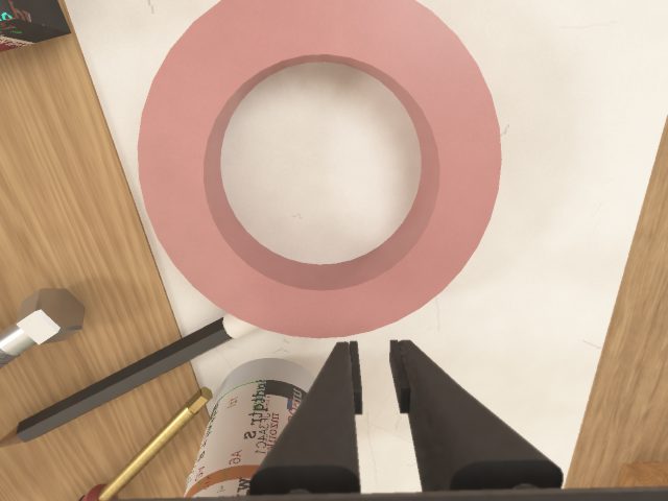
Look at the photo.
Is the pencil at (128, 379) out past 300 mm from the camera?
no
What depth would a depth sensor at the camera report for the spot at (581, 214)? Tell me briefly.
The spot at (581, 214) appears at a camera distance of 159 mm.
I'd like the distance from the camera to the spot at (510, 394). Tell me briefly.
The camera sees the spot at (510, 394) at a depth of 191 mm.
